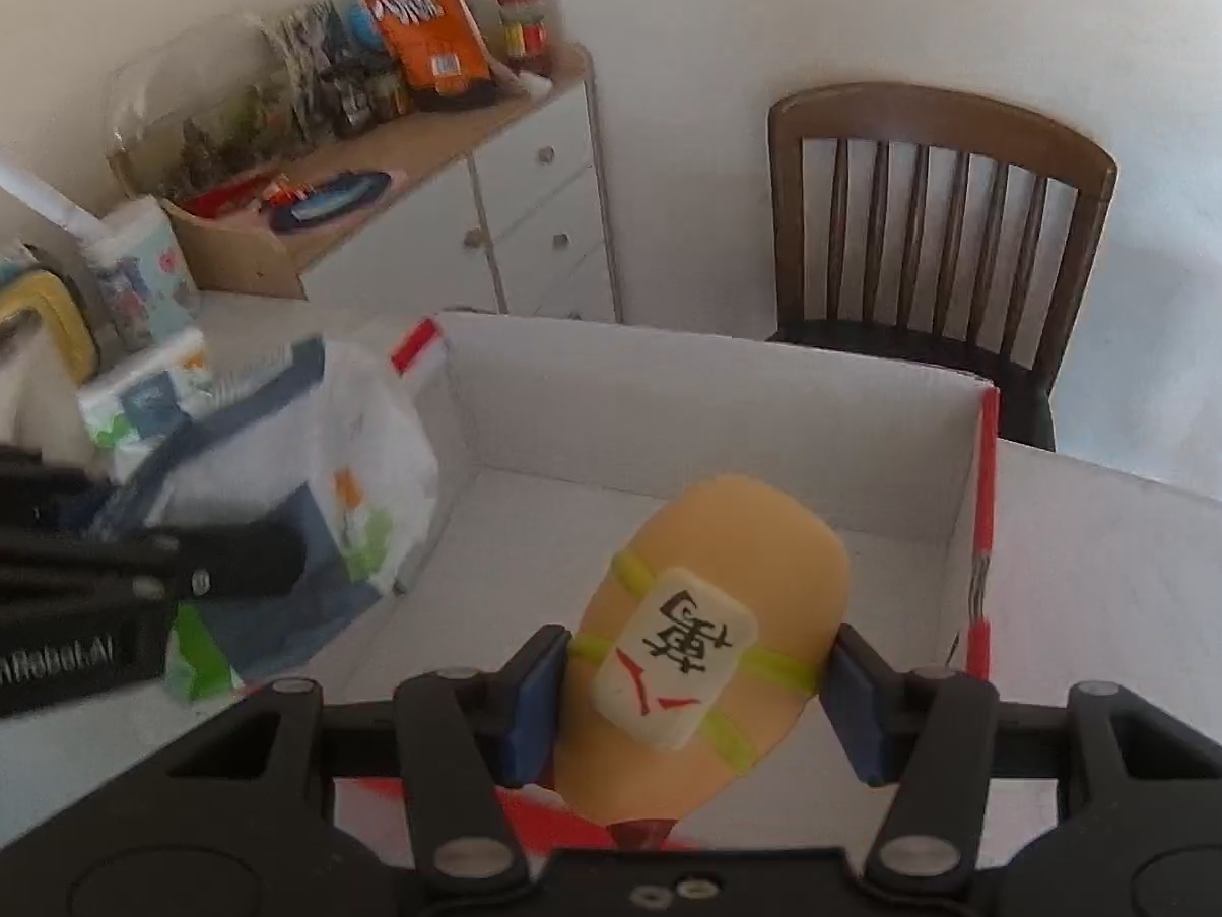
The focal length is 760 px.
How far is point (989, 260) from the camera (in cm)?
95.3
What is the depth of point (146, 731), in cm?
31.0
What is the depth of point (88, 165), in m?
0.574
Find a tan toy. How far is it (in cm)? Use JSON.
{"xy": [701, 642], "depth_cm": 11.7}
